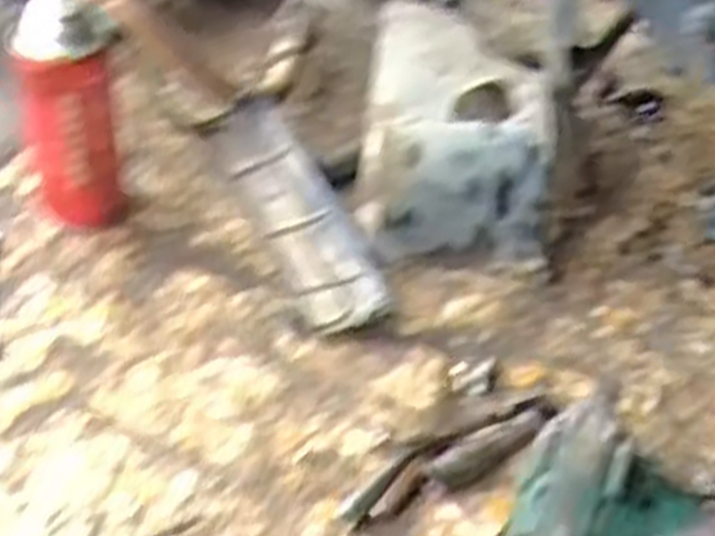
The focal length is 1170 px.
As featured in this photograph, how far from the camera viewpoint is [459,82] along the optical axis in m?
0.835

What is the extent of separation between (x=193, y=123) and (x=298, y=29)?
131 mm

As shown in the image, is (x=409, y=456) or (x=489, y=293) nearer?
(x=409, y=456)

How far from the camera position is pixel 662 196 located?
0.892m

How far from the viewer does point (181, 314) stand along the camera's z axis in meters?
0.771

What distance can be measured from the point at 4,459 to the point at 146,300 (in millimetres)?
145

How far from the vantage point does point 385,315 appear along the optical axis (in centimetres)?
76.0

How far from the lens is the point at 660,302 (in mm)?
810

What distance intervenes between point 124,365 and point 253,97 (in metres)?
0.236

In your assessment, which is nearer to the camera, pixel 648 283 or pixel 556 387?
pixel 556 387

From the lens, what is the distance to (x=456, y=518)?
2.192ft

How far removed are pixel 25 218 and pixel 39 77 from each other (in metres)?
0.129

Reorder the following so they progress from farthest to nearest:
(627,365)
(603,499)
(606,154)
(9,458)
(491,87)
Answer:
1. (606,154)
2. (491,87)
3. (627,365)
4. (9,458)
5. (603,499)

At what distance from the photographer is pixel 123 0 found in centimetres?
81.0

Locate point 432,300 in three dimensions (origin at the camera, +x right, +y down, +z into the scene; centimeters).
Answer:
(5.1, 2.2, 78.8)

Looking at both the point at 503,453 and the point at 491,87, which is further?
the point at 491,87

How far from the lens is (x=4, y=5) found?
3.036 feet

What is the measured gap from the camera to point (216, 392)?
2.380 ft

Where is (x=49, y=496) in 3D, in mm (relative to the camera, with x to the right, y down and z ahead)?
(-171, 127, 662)

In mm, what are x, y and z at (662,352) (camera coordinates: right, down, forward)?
(203, 56, 775)

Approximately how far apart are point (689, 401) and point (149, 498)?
1.109 feet

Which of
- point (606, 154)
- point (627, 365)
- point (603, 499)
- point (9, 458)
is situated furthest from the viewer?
point (606, 154)

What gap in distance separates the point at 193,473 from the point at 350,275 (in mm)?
183
